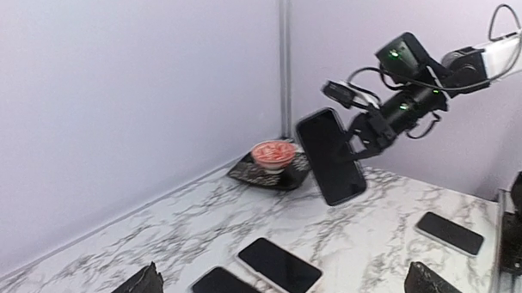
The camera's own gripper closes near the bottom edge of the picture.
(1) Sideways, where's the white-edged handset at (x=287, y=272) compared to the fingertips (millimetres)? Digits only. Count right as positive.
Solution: 10
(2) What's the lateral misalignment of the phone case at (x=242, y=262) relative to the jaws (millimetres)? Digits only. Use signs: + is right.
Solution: -68
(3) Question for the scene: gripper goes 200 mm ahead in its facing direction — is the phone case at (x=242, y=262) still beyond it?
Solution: Yes
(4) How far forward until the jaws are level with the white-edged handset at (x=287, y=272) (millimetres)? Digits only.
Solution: 243
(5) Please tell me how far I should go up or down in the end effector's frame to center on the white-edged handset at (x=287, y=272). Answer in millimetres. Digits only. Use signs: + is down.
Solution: 301
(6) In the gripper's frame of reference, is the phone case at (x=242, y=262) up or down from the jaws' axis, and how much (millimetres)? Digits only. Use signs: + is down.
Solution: 309
